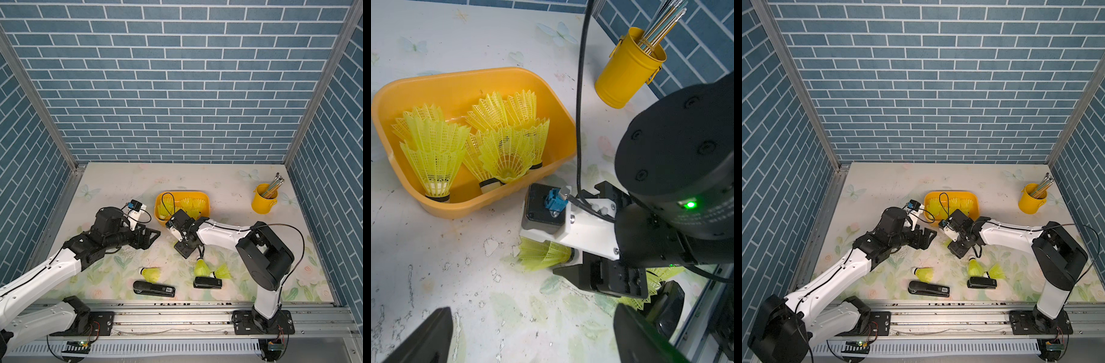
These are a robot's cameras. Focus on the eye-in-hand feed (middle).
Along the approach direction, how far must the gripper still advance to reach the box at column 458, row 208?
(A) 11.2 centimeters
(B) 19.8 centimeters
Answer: A
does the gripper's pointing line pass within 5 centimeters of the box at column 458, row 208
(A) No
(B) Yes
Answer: A
